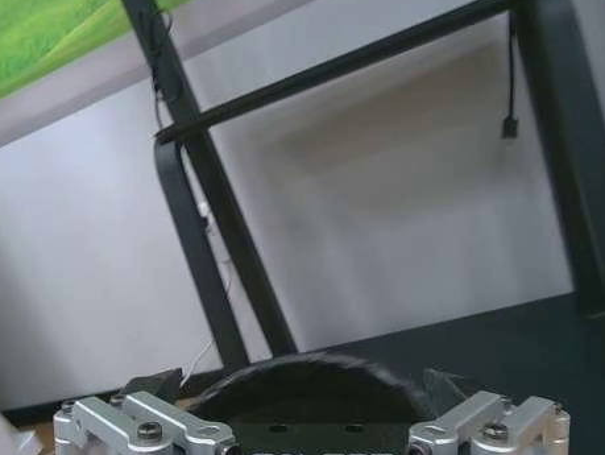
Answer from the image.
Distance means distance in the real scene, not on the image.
range point (302, 326) to point (357, 216): 26.7 centimetres.
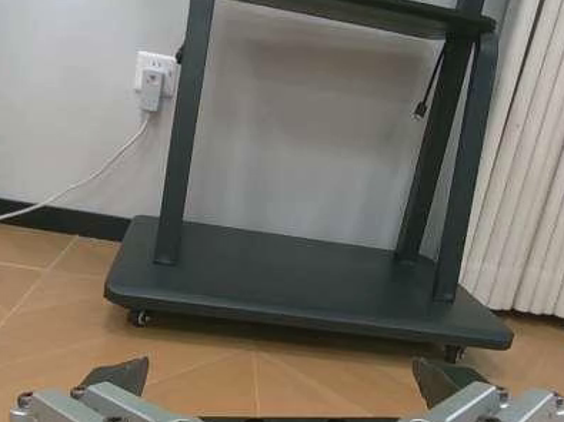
range point (407, 302) to point (434, 143): 37.1 centimetres.
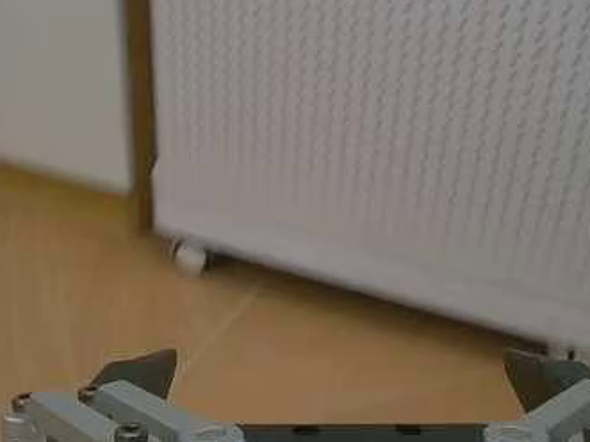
range point (305, 168) to point (526, 164): 23.1 centimetres.
